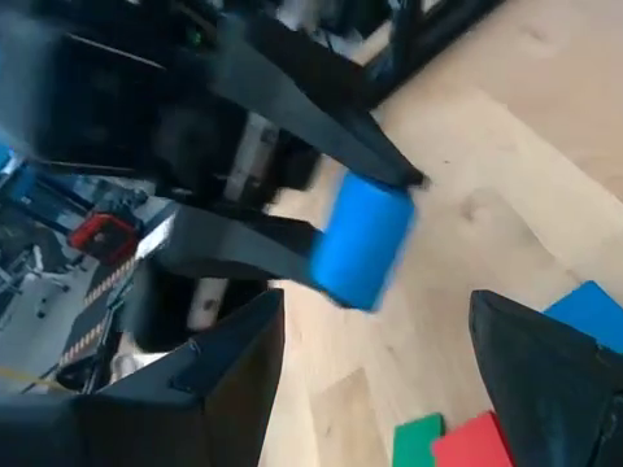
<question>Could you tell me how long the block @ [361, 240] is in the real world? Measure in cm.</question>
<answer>Best guess, 3.2 cm.</answer>
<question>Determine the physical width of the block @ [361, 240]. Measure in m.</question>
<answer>0.019 m, roughly.</answer>
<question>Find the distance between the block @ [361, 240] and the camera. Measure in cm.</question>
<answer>That's 10.5 cm.</answer>
